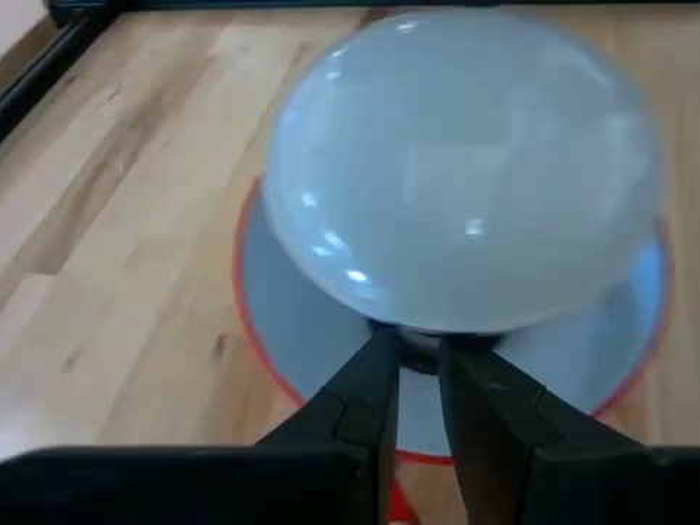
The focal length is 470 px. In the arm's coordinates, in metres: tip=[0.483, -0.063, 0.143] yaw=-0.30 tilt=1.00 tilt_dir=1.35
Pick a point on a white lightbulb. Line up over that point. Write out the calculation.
White lightbulb: at (467, 175)
Going straight down, the gripper lands at: (419, 349)
Offset right in the picture ~ 0.012 m
Offset up in the picture ~ 0.023 m
Picture right, in the arm's axes = (cos(yaw), sin(yaw)) = (cos(-0.30), sin(-0.30)) = (0.955, -0.296)
Picture up, in the arm's axes = (-sin(yaw), cos(yaw)) = (0.296, 0.955)
Move = offset right * picture right + offset up * picture up = 0.012 * (0.955, -0.296) + 0.023 * (0.296, 0.955) = (0.018, 0.018) m
Goal = tip + move = (0.483, -0.063) + (0.018, 0.018) = (0.501, -0.045) m
Length of the move = sqrt(0.018**2 + 0.018**2) = 0.025 m
Already lined up (within 0.02 m)? 0.025 >= 0.02, so no
